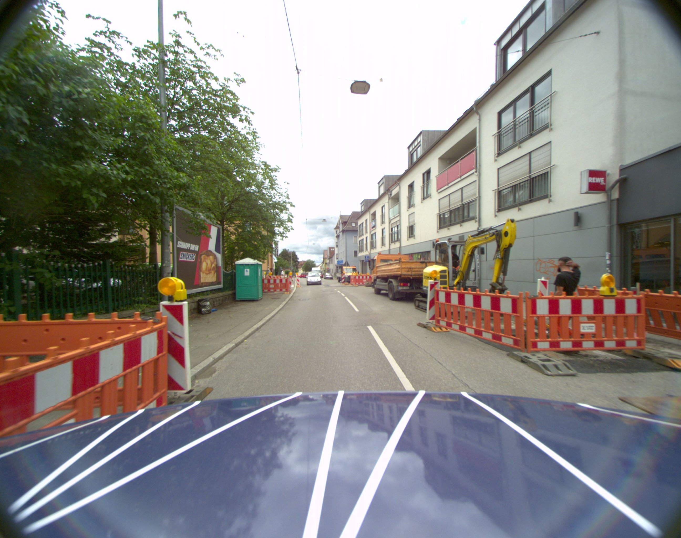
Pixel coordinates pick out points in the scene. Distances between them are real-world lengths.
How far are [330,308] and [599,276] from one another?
937cm

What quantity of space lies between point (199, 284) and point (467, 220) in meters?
14.3

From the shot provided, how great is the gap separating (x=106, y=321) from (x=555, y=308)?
822 centimetres

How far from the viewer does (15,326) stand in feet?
11.5

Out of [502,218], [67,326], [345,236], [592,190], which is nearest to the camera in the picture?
[67,326]

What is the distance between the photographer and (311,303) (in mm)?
12342

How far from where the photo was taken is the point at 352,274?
3055cm

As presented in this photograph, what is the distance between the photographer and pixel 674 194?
5902 mm

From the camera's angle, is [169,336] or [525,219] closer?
[169,336]

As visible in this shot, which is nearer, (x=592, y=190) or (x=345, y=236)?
(x=592, y=190)

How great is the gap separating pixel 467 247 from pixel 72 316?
30.9ft

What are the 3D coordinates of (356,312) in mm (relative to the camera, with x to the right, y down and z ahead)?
(567, 1563, 9090)

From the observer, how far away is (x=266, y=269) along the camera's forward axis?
83.0 ft

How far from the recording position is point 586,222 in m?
8.10

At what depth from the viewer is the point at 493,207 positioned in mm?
12184

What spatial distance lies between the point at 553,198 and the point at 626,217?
2.48 m

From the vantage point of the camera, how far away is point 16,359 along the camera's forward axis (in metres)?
2.31

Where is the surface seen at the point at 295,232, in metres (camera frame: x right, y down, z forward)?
(-2.79, -2.37, 14.39)

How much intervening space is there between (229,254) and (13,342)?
14.0m

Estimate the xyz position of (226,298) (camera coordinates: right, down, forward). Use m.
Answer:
(-5.49, 1.25, 11.41)

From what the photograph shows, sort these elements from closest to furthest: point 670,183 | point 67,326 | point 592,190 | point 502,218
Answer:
point 67,326, point 670,183, point 592,190, point 502,218

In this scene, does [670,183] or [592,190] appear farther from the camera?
[592,190]

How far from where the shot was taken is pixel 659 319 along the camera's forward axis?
15.8 ft
